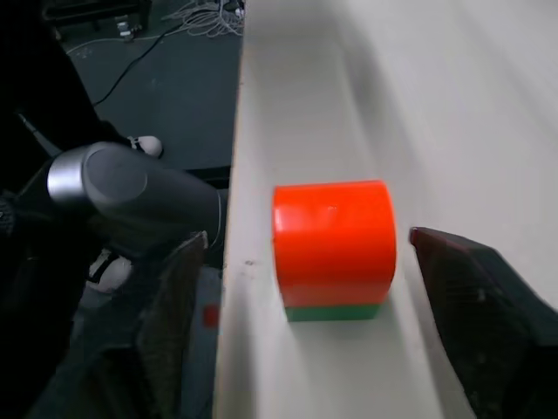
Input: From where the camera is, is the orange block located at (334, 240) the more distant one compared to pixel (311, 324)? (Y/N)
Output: N
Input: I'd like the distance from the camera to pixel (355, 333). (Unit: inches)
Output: Close to 4.7 in.
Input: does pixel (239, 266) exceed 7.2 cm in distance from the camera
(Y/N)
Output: Y
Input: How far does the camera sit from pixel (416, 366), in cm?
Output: 11.3 cm from the camera.
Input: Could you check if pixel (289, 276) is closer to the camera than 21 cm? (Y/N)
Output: Y
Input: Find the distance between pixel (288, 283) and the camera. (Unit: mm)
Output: About 93 mm.
